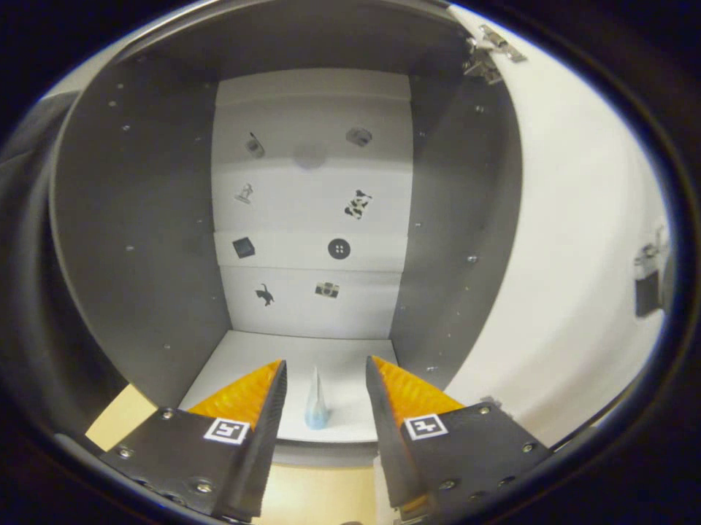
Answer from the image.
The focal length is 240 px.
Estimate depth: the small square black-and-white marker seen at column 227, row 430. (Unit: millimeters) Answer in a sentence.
Its depth is about 57 mm.
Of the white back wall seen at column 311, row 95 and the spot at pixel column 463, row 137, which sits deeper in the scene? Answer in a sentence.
That's the white back wall seen at column 311, row 95.
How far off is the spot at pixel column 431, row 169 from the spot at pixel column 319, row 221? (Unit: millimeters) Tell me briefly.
206 mm
